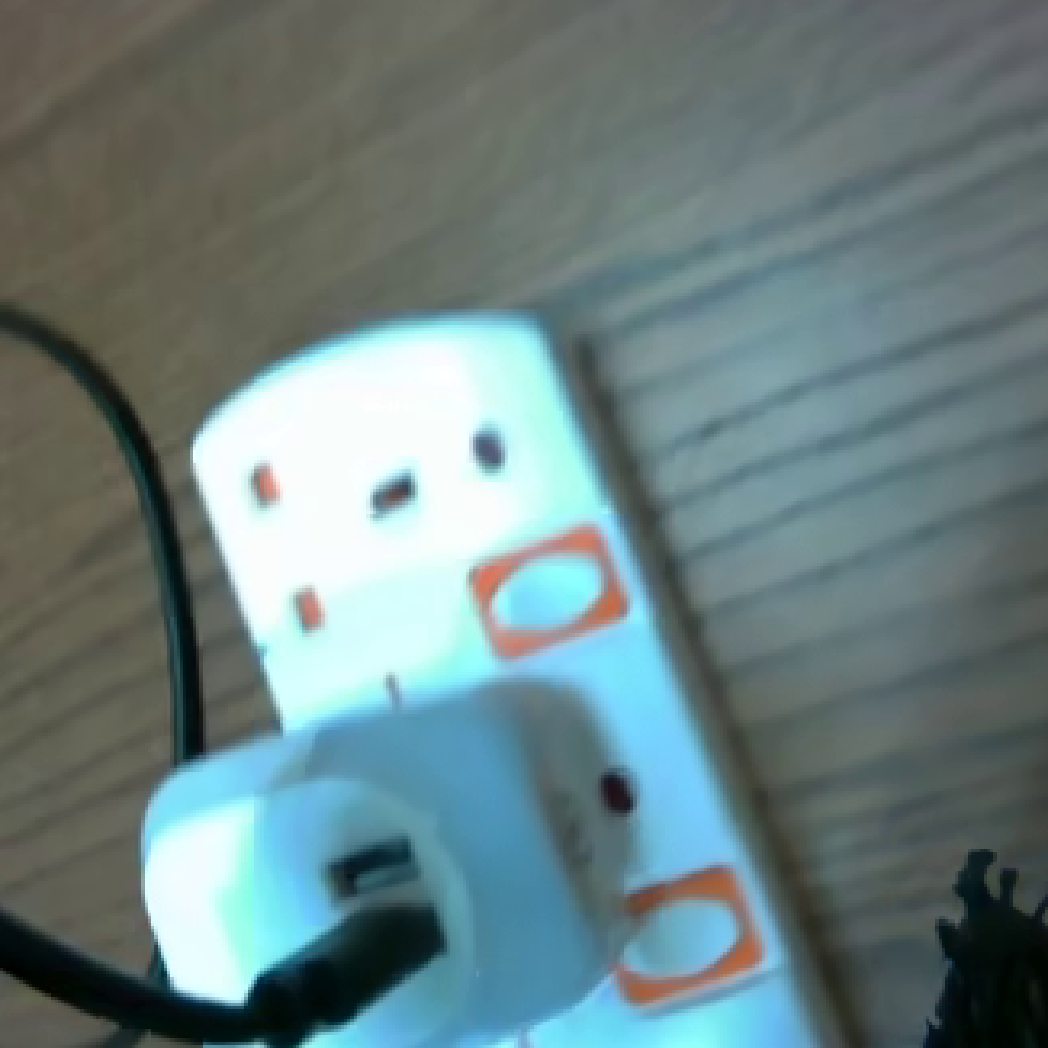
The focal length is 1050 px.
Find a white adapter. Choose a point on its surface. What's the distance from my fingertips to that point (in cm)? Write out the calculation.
Where the fingertips would meet: at (447, 957), depth ≈ 9.5 cm
White adapter: at (429, 805), depth ≈ 13.0 cm
Forward = object depth − fingertip depth = 13.0 − 9.5 = 3.5 cm
Right of the fingertips ≈ -0.2 cm
Down from the fingertips ≈ -0.6 cm
Total distance = √(forward² + right² + down²) = √(3.5² + (-0.2)² + (-0.6)²) = 3.6 cm
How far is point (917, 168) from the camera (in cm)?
15.5
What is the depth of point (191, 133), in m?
0.209
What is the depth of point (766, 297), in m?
0.165
